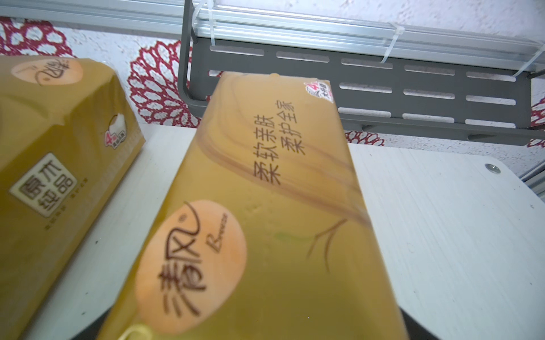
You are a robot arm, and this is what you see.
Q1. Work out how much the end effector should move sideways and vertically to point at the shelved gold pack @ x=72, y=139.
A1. Left: 4.3 in, then up: 2.0 in.

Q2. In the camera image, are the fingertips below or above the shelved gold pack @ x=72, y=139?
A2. Below.

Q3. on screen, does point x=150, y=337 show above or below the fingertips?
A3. Below.

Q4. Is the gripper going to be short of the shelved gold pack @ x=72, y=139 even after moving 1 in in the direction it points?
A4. Yes.

